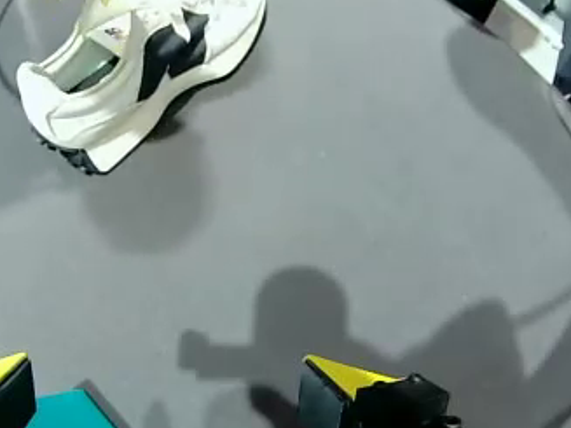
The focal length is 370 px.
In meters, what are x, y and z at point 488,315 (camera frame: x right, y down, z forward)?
(0.191, 0.086, 0.293)

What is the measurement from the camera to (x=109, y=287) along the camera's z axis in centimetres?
28.4

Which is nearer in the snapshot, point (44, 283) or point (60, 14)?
point (44, 283)

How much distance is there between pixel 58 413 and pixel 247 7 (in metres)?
0.396

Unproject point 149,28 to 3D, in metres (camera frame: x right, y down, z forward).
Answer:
(-0.101, -0.153, 0.259)

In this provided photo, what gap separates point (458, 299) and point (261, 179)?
206mm

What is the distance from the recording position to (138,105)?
29.3cm

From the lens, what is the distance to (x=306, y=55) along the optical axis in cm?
36.7

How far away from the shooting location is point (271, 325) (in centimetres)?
28.3

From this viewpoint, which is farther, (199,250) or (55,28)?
(55,28)

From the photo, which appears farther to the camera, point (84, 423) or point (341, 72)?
point (341, 72)

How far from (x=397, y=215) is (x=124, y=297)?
9.62 inches

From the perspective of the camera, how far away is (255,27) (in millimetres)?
348

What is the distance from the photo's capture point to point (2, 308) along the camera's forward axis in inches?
10.57

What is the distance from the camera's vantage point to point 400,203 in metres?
0.320

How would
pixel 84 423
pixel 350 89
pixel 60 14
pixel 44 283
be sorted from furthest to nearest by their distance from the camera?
pixel 60 14, pixel 350 89, pixel 44 283, pixel 84 423

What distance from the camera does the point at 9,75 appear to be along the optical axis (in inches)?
14.03

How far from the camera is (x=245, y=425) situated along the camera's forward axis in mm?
256

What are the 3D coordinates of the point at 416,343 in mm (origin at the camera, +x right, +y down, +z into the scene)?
(115, 103, 284)

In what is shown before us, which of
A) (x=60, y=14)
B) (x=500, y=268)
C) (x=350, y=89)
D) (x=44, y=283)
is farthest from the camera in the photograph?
(x=60, y=14)

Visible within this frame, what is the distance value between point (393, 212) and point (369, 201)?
0.024m

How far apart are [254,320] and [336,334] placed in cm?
6.7

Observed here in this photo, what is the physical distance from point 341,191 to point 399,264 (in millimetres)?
80
